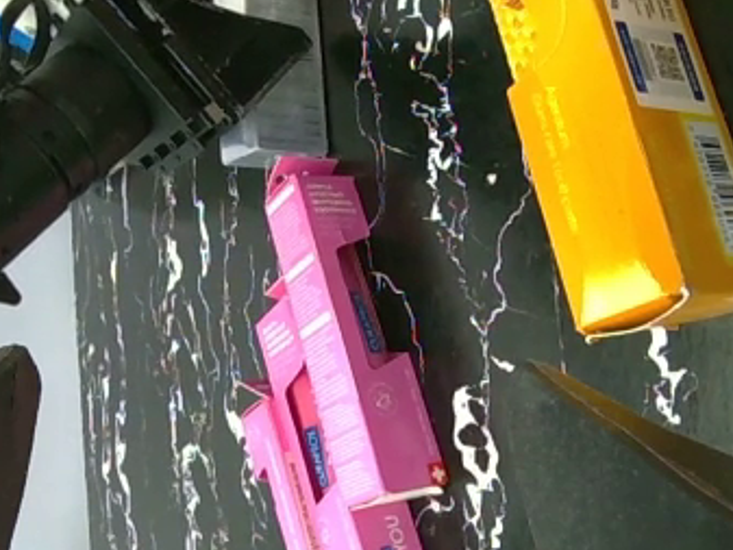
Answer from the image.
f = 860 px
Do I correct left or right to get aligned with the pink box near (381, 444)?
Pretty sure it's right.
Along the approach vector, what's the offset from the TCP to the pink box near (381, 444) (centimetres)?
9.9 centimetres more.
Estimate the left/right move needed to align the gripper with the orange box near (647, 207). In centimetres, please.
Roughly 10.6 centimetres right for the orange box near (647, 207).
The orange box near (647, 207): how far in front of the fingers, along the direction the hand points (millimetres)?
84 millimetres in the pointing direction.
